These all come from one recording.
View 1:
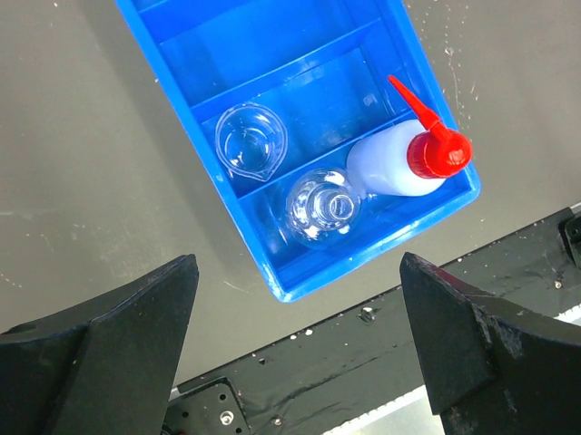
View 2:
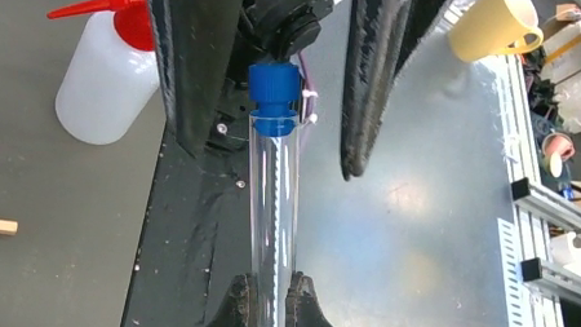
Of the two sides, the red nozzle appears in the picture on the left.
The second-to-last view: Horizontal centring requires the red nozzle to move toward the left.
